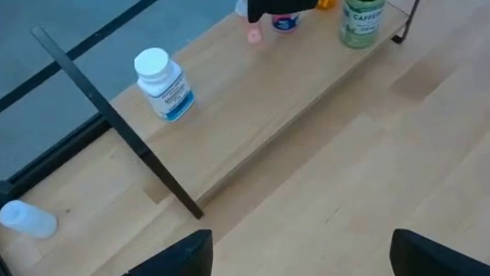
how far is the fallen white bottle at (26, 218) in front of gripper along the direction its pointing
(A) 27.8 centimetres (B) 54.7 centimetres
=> A
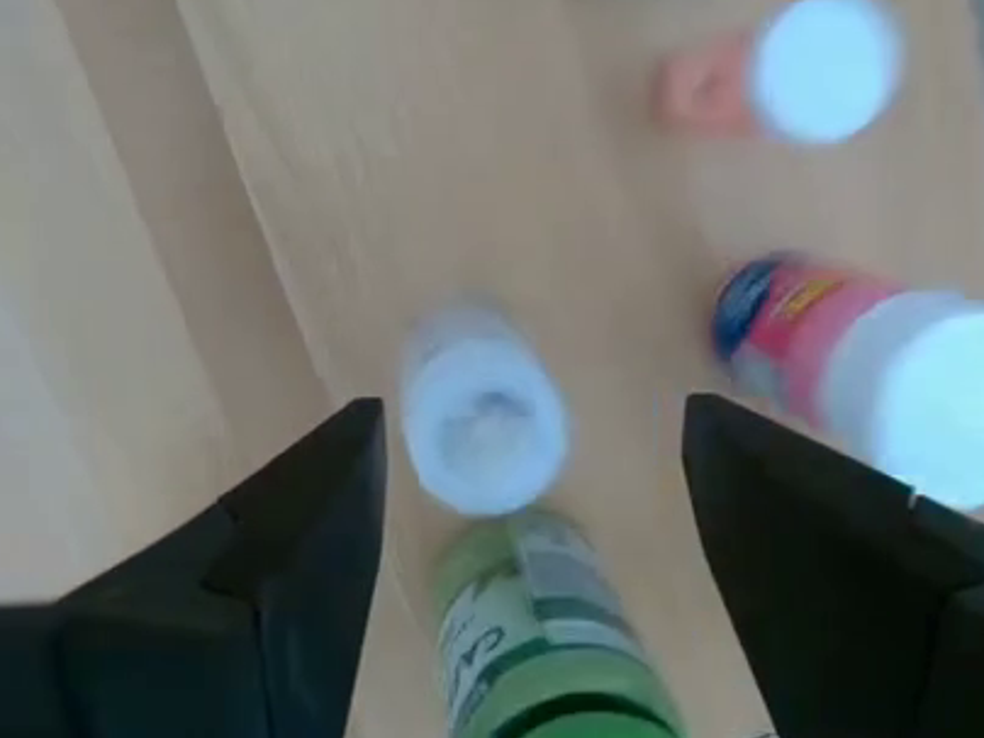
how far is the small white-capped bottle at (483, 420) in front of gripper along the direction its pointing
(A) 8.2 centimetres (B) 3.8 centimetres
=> B
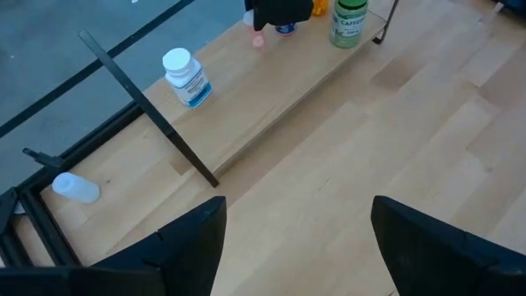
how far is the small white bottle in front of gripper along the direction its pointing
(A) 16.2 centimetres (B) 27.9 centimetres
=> B
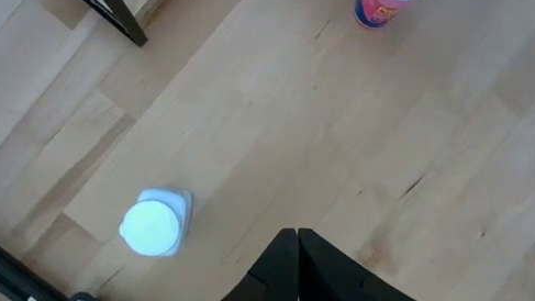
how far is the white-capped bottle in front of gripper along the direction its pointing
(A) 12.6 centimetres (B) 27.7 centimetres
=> A
